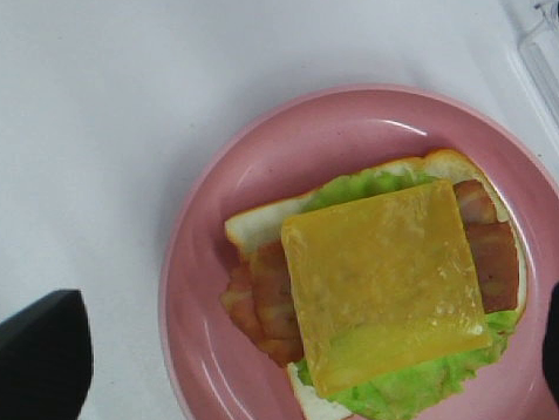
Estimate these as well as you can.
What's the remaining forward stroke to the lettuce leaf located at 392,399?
About 113mm.
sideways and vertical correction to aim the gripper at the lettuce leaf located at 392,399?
Move the gripper 36mm to the right and 121mm down.
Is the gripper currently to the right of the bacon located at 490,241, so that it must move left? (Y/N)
N
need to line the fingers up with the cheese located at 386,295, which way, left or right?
Pretty sure it's right.
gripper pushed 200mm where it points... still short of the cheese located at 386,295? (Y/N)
N
